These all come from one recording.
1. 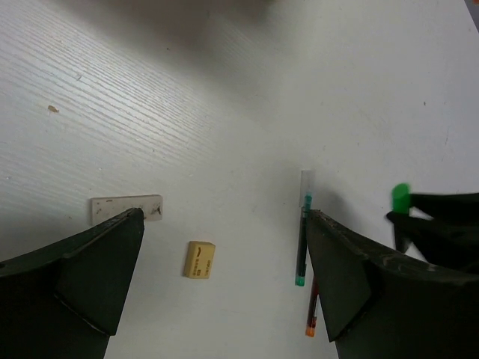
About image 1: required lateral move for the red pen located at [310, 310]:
right
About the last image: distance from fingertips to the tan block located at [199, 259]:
0.134 metres
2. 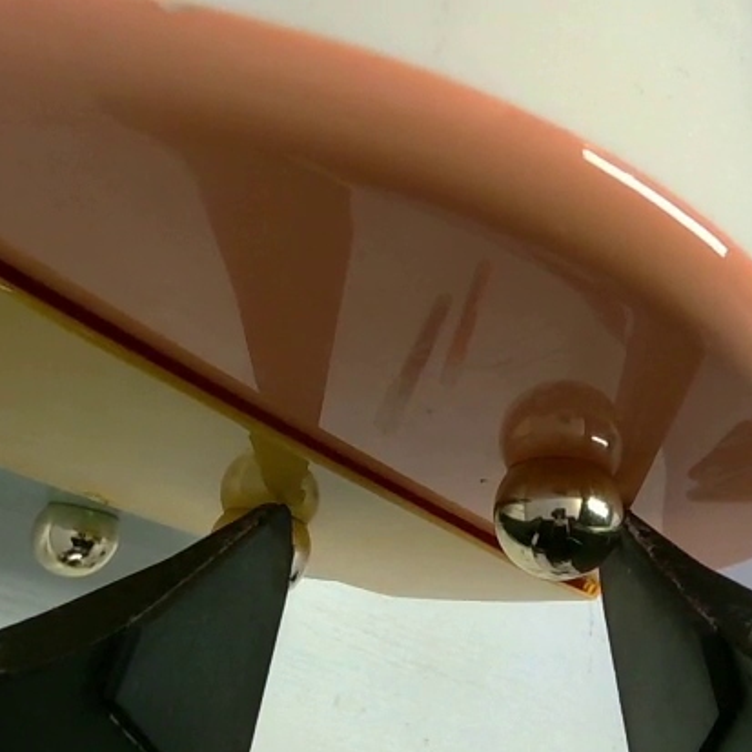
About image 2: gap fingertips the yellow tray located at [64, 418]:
0.074 metres
